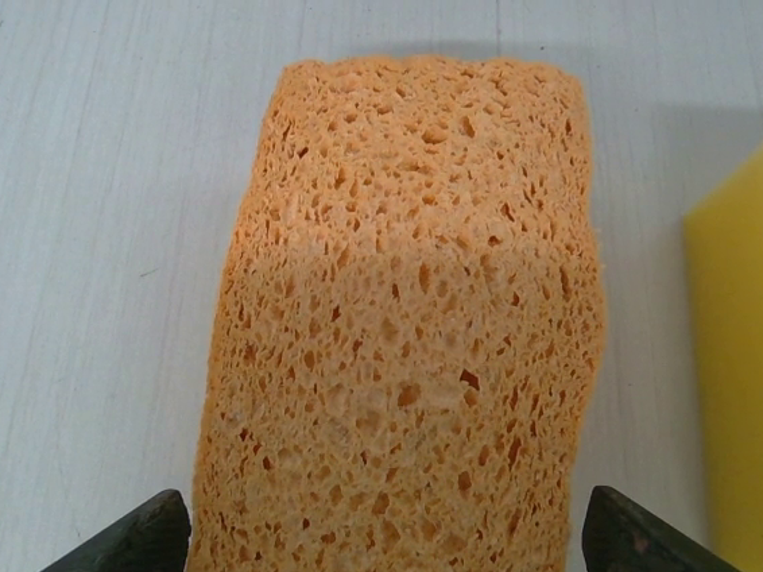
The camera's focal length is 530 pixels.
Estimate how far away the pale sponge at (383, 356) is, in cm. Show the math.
Physical span ~ 6.2 cm
Edges: (214, 335), (592, 384)
Apparent span = sqrt((592 - 214)**2 + (384 - 335)**2) = 381 px
Distance = focal length * physical span / apparent span = 530 * 6.2 / 381 = 8.6 cm
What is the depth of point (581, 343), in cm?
8.5
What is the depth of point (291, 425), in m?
0.08
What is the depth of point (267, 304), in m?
0.09
